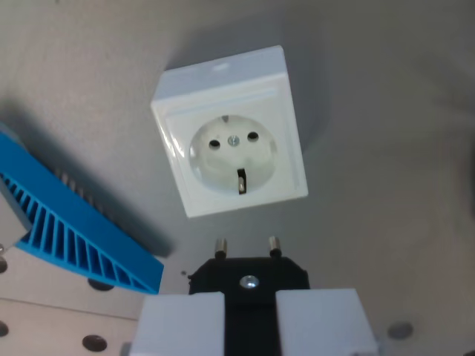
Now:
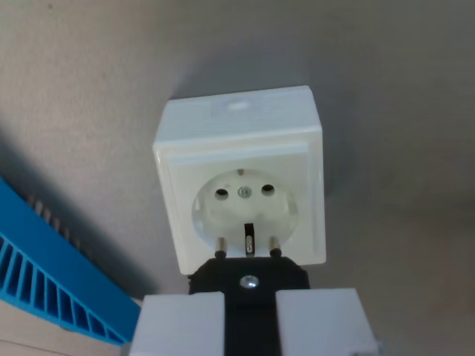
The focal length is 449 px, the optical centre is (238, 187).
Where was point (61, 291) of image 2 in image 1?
[89, 246]
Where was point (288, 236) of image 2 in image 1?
[272, 172]
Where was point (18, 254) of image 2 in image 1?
[50, 215]
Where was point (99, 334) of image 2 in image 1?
[124, 283]
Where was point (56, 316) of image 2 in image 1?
[87, 269]
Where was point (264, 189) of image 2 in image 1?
[250, 137]
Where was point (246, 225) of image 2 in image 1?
[238, 170]
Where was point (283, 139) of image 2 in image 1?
[257, 86]
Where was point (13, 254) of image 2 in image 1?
[47, 216]
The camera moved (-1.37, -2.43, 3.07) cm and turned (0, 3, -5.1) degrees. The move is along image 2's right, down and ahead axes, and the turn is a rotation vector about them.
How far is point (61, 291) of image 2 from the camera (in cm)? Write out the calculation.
Same point in image 1: (89, 246)
Lens distortion: small
Corrected for the turn = (89, 246) rotated by (0, -3, 5.1) degrees = (58, 232)
Disparity in y = 232 - 291 = -59 px
Pixels from centre = 232 - 187 = 45 px
Depth = (focal length × move down - pixels from centre × move ahead) / disparity = (449 × (-2.43) - 45 × 3.07) / (-59) = (-1091.07 - 138.15) / (-59) = -1229.22 / (-59) = 20.8 cm
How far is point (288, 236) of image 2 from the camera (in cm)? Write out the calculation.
Same point in image 1: (272, 172)
Lens distortion: small
Corrected for the turn = (272, 172) rotated by (0, -3, 5.1) degrees = (250, 174)
Disparity in y = 174 - 236 = -62 px
Pixels from centre = 174 - 187 = -13 px
Depth = (focal length × move down - pixels from centre × move ahead) / disparity = (449 × (-2.43) - (-13) × 3.07) / (-62) = (-1091.07 - (-39.91)) / (-62) = -1051.16 / (-62) = 17.0 cm
